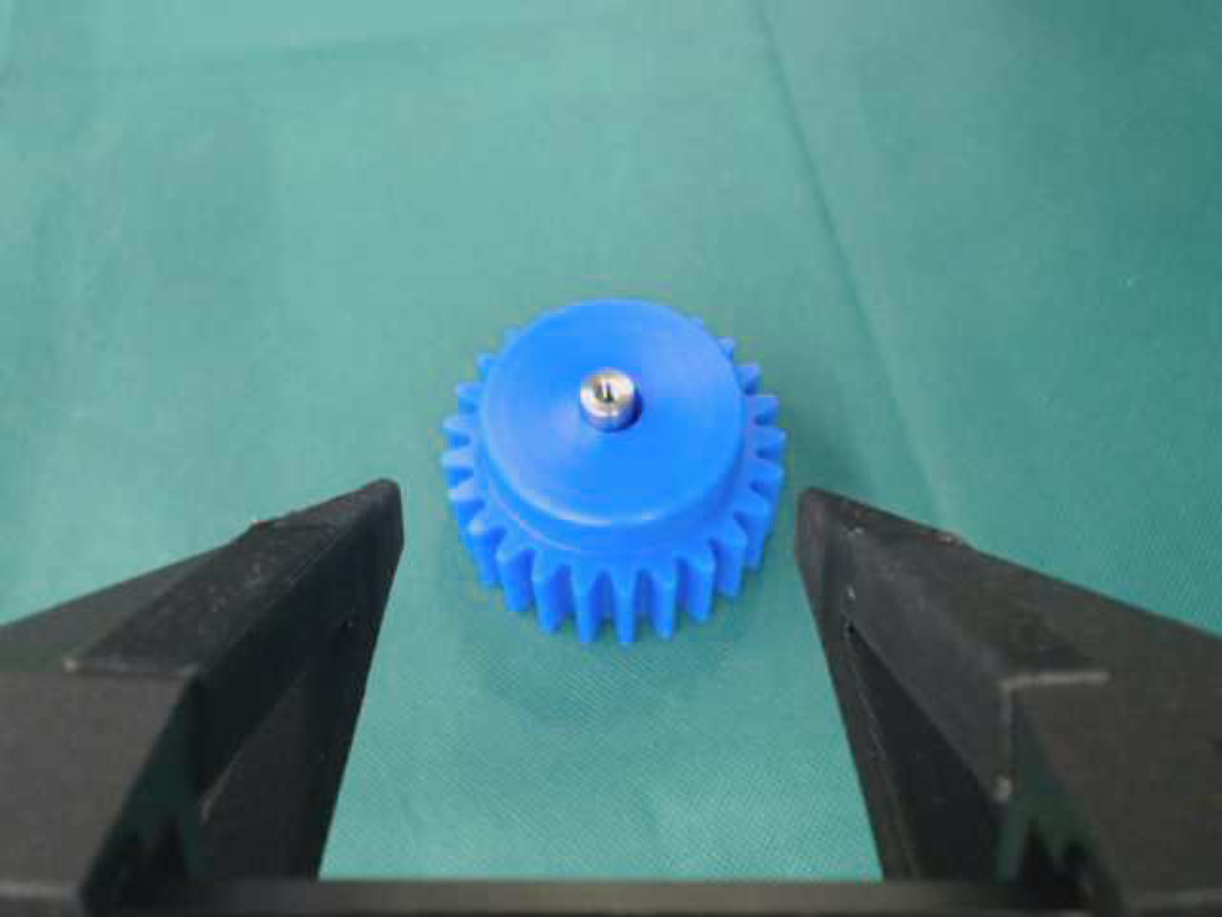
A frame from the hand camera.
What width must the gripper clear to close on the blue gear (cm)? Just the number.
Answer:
7.8
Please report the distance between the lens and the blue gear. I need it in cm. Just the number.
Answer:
26.0
